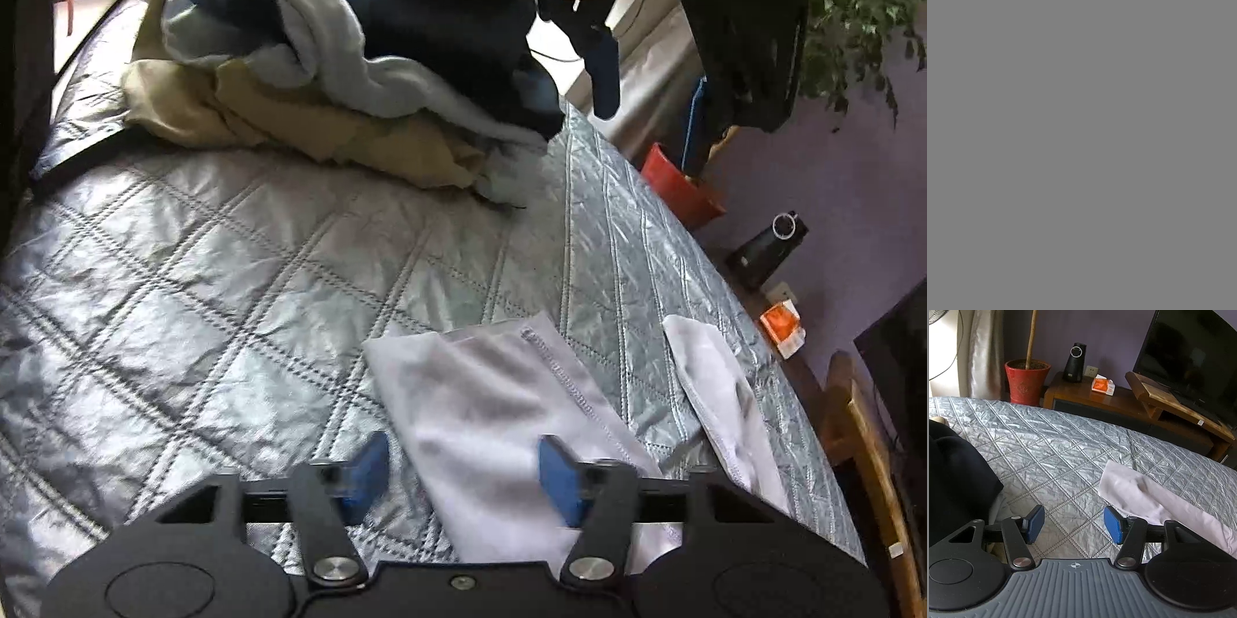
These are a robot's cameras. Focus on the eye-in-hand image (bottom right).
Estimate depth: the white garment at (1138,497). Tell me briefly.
Somewhere near 9.9 in.

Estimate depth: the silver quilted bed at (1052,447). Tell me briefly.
Somewhere near 11.5 in.

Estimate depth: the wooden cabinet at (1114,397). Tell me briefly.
Somewhere near 27.7 in.

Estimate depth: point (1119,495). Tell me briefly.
Somewhere near 10.2 in.

